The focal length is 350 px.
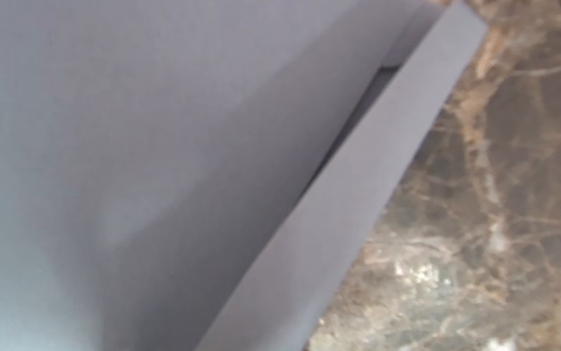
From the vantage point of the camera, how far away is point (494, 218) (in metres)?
0.102

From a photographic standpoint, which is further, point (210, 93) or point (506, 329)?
point (506, 329)

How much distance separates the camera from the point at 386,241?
0.325ft

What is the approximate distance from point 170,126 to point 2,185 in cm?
4.6

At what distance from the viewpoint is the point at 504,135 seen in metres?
0.096

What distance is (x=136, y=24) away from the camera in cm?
7.3

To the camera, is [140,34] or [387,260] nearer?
[140,34]

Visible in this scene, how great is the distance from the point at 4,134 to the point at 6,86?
11 millimetres

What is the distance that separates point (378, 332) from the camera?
0.350ft

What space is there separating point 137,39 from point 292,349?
0.259 feet

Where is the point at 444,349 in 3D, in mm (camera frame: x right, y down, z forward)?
(45, 46, 111)

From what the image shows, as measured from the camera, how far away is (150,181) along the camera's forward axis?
83 mm

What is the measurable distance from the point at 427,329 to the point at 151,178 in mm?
86

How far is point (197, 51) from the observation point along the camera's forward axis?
0.077 metres

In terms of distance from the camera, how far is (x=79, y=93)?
75 millimetres

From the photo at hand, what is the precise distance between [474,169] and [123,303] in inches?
3.75

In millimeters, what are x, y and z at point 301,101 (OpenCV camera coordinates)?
(4, -16, 85)

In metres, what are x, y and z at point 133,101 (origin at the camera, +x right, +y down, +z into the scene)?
(-0.034, -0.016, 0.077)

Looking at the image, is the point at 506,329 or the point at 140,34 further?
the point at 506,329

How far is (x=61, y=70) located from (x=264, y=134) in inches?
1.92

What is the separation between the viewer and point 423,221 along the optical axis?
0.326ft
